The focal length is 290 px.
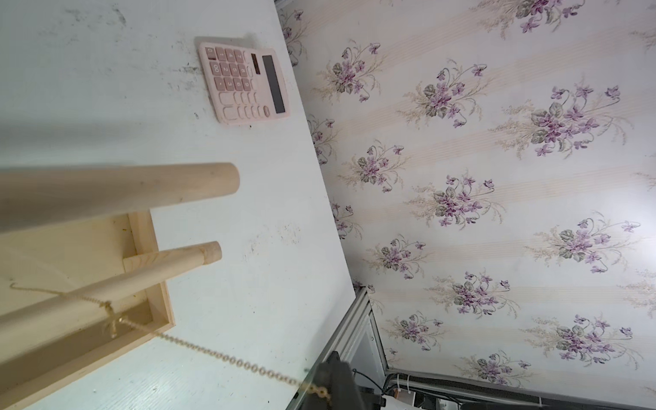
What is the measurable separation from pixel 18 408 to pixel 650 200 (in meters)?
0.873

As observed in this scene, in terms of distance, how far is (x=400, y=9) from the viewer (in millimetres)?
586

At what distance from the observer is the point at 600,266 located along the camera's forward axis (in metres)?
0.564

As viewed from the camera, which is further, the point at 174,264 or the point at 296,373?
the point at 296,373

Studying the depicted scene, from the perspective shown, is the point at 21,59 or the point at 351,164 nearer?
the point at 21,59

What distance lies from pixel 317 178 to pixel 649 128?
1.997 ft

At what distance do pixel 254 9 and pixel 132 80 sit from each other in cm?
31.7

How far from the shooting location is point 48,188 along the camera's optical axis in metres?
0.097

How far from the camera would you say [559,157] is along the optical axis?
1.782 feet

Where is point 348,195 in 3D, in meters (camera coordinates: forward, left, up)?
(0.775, -0.054, 0.023)

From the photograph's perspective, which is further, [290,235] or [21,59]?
[290,235]

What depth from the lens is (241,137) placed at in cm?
50.6

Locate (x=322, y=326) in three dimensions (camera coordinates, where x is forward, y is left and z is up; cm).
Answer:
(63.8, 1.1, -25.4)

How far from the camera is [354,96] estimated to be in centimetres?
68.5

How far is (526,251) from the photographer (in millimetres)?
618

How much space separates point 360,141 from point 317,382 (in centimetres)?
66.3

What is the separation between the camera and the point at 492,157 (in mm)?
595

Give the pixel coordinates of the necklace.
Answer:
(213, 353)
